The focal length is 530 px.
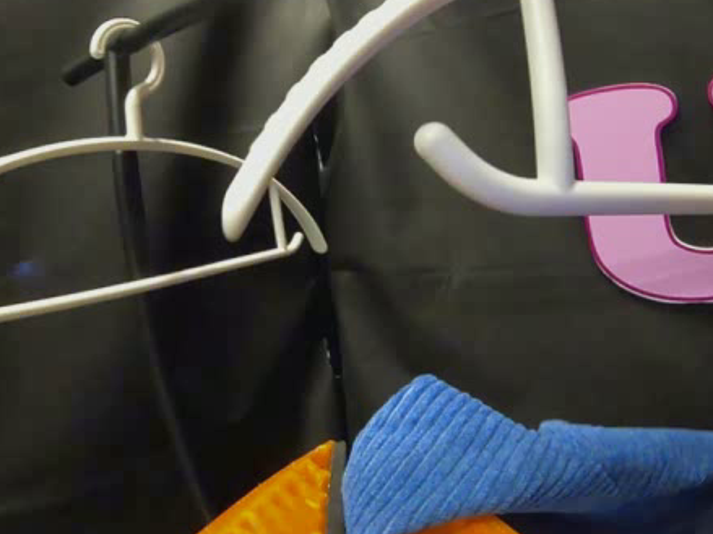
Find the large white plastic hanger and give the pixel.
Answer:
(617, 85)

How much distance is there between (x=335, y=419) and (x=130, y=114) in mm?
566

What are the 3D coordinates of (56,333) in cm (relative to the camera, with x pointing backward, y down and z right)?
(-40.6, 7.6, -26.6)

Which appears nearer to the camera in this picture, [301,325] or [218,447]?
[218,447]

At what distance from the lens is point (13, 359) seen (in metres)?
0.376

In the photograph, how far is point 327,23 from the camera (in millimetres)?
724

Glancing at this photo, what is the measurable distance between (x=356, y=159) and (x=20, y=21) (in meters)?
0.495

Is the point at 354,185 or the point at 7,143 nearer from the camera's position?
the point at 7,143

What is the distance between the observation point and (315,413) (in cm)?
68.1

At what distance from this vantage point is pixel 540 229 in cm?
59.7

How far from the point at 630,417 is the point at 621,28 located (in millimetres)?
525

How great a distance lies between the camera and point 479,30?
591 mm

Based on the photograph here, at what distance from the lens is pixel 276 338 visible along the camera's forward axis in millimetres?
647

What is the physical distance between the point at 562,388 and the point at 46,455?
0.568m

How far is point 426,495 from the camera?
99mm

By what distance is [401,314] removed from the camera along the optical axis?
71.5cm

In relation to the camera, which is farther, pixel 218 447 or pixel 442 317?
pixel 442 317

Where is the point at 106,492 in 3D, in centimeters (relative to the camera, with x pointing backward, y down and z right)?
(-42.1, 25.8, -23.9)
